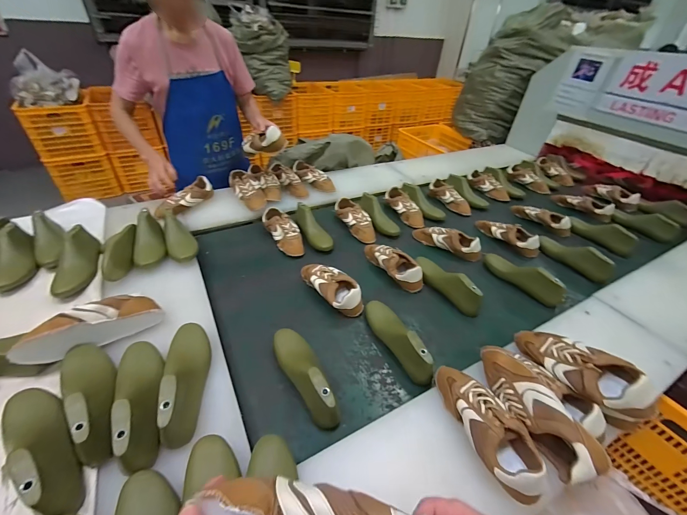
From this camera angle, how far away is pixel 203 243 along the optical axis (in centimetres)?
106.6

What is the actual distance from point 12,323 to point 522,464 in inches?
45.77

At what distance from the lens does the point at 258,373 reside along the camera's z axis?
27.29 inches

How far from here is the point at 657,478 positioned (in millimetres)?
850

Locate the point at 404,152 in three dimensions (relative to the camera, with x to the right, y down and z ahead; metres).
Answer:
(0.448, -0.768, 2.215)

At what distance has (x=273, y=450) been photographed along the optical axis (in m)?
0.508

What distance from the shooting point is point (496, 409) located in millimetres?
545

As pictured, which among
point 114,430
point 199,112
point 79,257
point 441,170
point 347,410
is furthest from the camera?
point 441,170

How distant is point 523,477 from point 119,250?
1.041 m

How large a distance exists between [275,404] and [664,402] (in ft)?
3.132

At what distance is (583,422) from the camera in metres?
0.564

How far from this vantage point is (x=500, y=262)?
102.4 centimetres

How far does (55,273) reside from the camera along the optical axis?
2.647 ft

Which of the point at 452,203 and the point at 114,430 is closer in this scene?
the point at 114,430

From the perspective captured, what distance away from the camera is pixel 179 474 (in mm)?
492

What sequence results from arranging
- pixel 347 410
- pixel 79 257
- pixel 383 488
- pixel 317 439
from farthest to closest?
pixel 79 257
pixel 347 410
pixel 317 439
pixel 383 488

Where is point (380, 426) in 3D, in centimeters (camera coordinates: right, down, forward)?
(7.1, 32.3, 57.7)

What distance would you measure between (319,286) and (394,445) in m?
0.435

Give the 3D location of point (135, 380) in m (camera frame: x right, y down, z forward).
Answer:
(-0.412, 0.243, 0.600)

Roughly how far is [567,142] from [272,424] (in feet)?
6.773

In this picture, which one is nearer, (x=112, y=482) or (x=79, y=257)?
(x=112, y=482)

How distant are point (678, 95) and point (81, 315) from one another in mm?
2225
